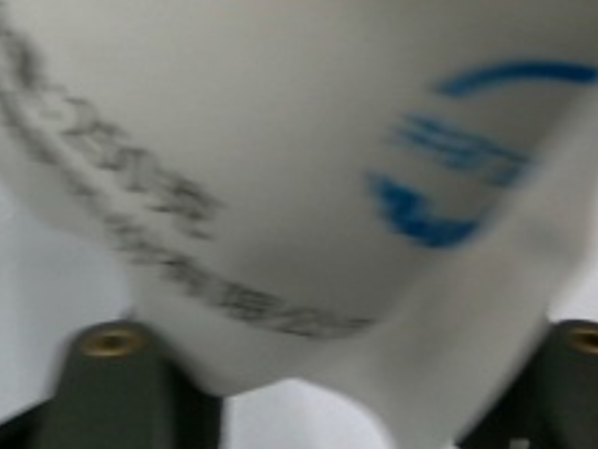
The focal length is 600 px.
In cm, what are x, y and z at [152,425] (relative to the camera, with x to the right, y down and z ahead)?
(-1.5, 2.0, 5.9)

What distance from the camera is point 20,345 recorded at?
0.593ft

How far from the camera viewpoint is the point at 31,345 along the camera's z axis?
18.1cm

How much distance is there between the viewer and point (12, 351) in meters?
0.180

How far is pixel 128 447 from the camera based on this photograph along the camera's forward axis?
0.186ft

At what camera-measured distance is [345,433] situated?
0.158m

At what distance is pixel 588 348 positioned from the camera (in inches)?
2.88

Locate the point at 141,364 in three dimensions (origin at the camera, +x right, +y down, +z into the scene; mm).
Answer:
(-18, 16, 68)

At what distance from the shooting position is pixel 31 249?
0.208 m

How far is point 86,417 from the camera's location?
2.36 inches

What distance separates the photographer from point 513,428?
78 mm
